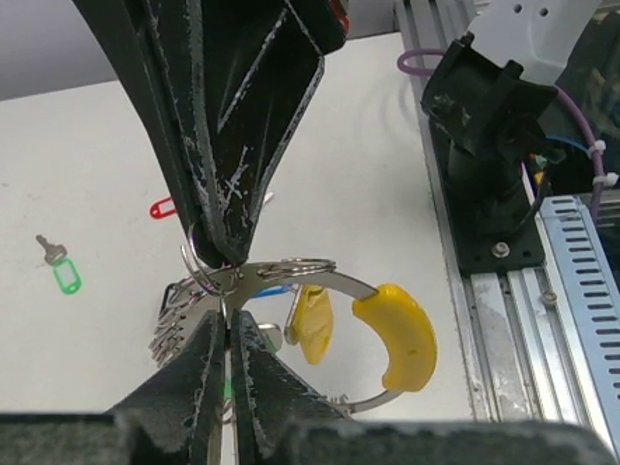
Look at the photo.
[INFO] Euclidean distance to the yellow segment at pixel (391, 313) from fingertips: 5.9 cm
